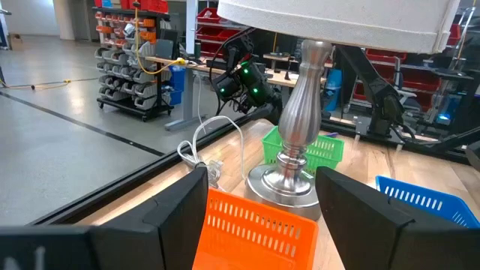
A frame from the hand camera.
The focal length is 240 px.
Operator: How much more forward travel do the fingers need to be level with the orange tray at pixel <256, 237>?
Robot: about 14.1 centimetres
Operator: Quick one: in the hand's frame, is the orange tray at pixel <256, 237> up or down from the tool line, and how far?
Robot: 16.1 centimetres down
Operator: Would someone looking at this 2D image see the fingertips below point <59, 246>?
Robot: no
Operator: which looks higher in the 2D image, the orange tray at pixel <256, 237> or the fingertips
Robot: the fingertips
